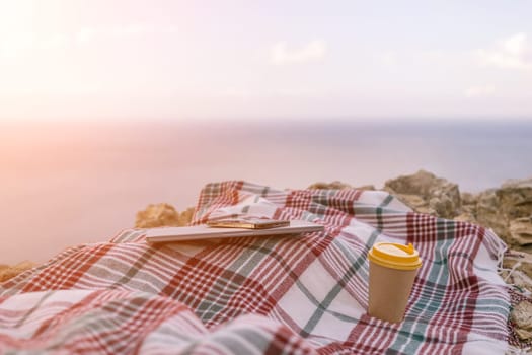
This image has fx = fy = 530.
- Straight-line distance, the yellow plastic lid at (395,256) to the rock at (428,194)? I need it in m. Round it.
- 0.79 m
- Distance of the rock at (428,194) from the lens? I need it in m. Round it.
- 1.55 m
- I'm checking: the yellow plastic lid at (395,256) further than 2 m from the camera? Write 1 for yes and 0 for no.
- 0
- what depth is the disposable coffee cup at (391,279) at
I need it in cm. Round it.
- 83 cm
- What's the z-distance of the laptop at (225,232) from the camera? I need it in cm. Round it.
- 89 cm
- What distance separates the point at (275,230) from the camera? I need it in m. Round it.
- 0.90 m
